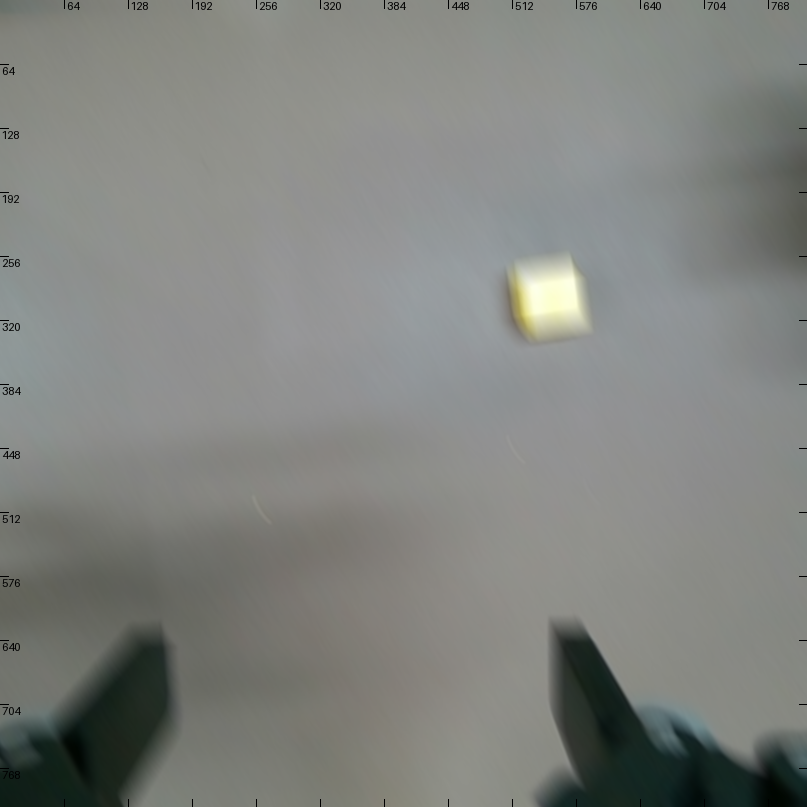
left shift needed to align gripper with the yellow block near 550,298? no
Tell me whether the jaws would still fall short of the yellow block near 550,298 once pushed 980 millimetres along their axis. no
